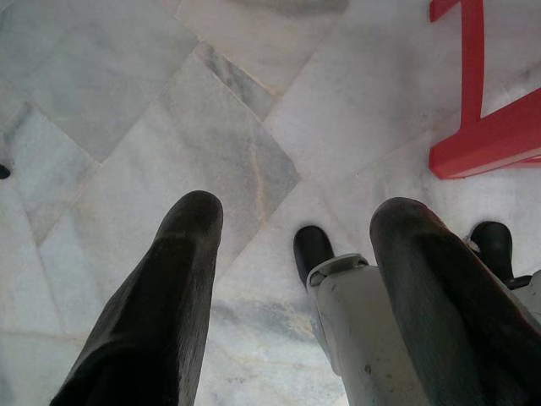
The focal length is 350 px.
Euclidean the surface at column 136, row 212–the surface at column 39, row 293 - 10.5 inches.
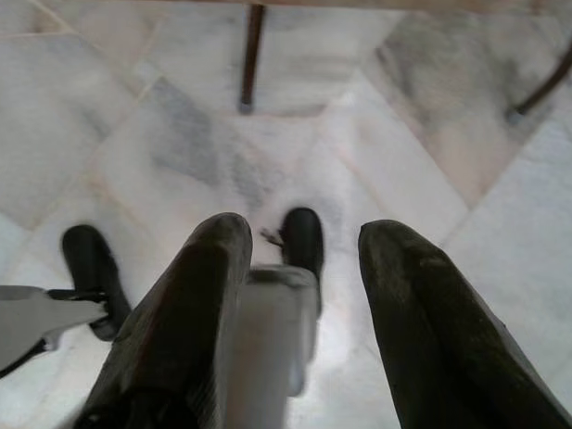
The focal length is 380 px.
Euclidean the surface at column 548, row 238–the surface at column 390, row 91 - 15.1 inches.
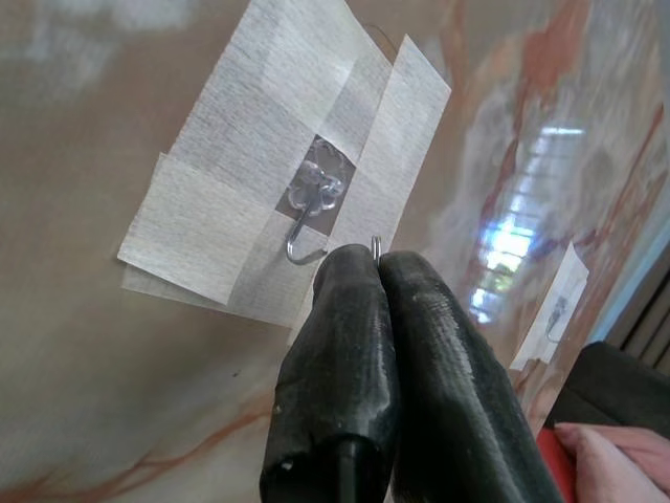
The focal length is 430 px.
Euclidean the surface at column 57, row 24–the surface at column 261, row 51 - 1.8 inches.
